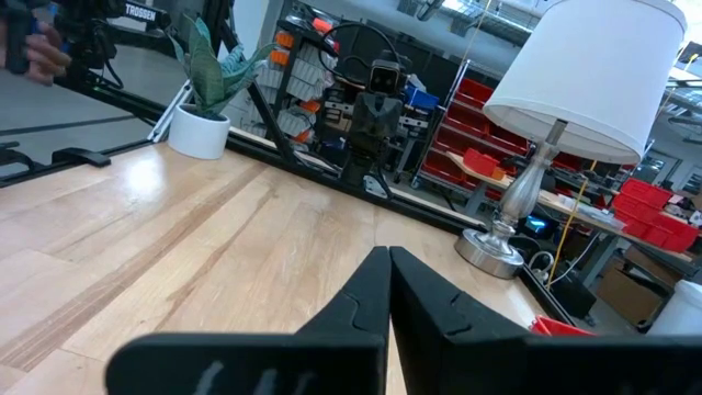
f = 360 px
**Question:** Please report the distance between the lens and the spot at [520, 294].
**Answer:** around 60.7 centimetres

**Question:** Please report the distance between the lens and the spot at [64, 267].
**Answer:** around 30.2 centimetres

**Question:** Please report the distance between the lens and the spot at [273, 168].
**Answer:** around 73.4 centimetres

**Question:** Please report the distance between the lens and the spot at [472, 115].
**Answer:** around 412.5 centimetres

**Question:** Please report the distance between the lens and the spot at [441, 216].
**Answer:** around 81.0 centimetres

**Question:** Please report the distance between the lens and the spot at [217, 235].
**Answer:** around 43.4 centimetres

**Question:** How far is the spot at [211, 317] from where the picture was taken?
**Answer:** around 31.3 centimetres

